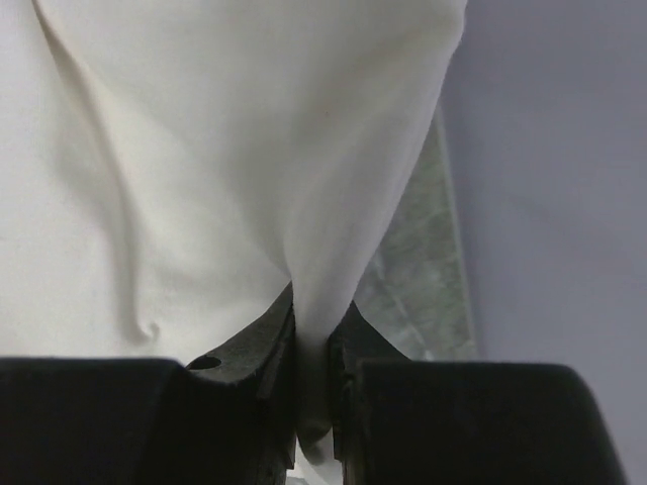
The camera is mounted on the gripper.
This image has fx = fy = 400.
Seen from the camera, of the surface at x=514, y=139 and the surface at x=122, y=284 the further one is the surface at x=514, y=139.
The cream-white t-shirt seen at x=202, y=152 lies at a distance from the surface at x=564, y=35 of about 0.164m.
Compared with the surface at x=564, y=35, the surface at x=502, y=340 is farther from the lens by 0.141m.
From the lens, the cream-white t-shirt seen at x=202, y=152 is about 0.178m away.
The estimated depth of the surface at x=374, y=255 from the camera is 0.239m.
